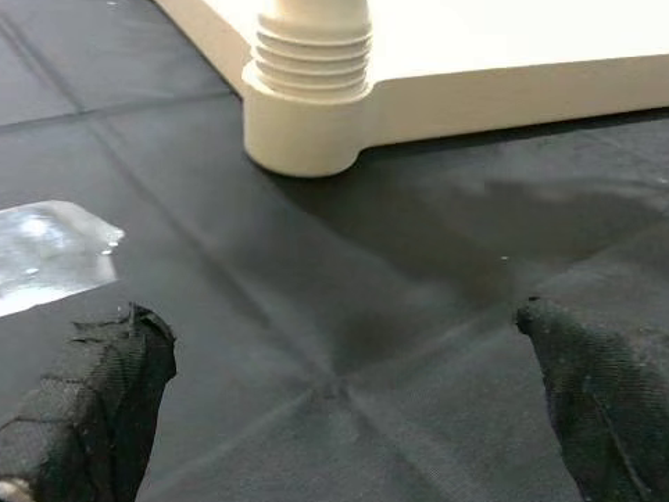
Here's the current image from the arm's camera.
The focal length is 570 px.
Does the camera see the spot at pixel (436, 468) from a shorter distance than the spot at pixel (243, 223)?
yes
Does the camera see the spot at pixel (496, 131) from a shorter distance than the spot at pixel (580, 468)?
no
Does the camera see the spot at pixel (70, 307) from a shorter distance than the spot at pixel (7, 64)?
yes
